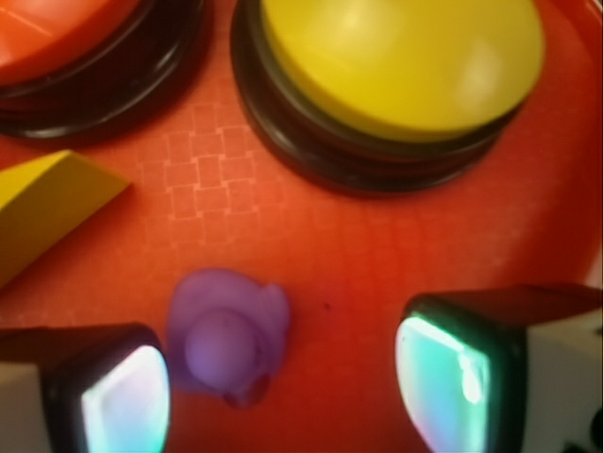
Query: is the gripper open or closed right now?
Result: it's open, with a wide gap between the fingers.
Query: So how far away from us is the purple duck @ column 226, row 336 in this picture? [mm] Number only.
Result: 65
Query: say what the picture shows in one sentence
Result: a small purple toy, two domed buttons on black bases and a yellow block sit on a red-orange surface, with gripper fingers at the bottom edge.
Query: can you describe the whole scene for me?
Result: the camera looks down at a red-orange surface with a faint woven texture. a yellow domed button and an orange-red one, both with black bases, are at the top, and part of a yellow block is at the left. a purple toy that looks like a rubber duck is lower down, between two gripper fingers with glowing teal tips.
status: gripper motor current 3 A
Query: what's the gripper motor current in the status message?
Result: it's 3 A.
Query: Depth-wise, which is further back, the spot at pixel column 377, row 308 or the spot at pixel column 508, row 29?
Result: spot at pixel column 377, row 308
Query: Is the spot at pixel column 164, row 314 farther from the camera than the spot at pixel column 202, row 368, or is it the other way around?
Result: spot at pixel column 164, row 314
